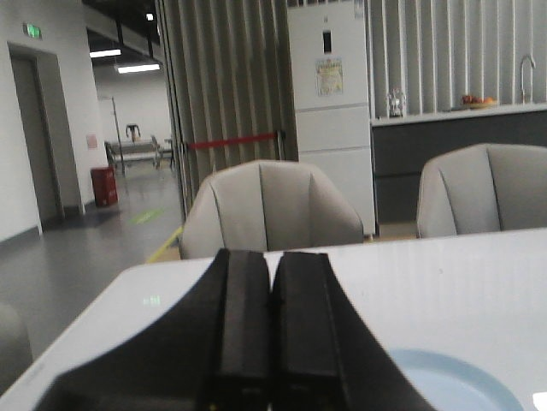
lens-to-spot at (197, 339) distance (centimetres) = 7.6
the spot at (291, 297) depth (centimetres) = 9.2
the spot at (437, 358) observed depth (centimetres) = 48.3
